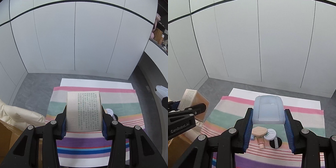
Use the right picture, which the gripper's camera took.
Please check if the translucent pale blue plastic case at pixel column 268, row 109's width goes beyond 6 centimeters. (yes/no)
No.
which is deeper the translucent pale blue plastic case at pixel column 268, row 109 or the black round compact at pixel column 275, row 142
black round compact
Give me the range from the camera to the small peach bottle at pixel column 261, row 142. In centimetres, please. Digits only.
37.8
